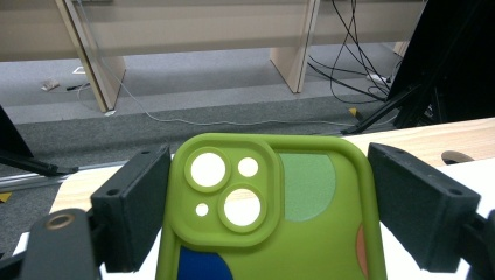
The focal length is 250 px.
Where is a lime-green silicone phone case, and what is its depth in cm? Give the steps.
Location: (272, 218)
Edge pixels: (166, 207), (376, 207)
Size in the image = 376 − 166 = 210 px
True size ≈ 7.3 cm
Depth = focal length × true size ÷ size in the image = 250 × 7.3 ÷ 210 = 8.7 cm
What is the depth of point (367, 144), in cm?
39.9
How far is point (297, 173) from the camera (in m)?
0.091
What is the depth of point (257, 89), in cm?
171.6
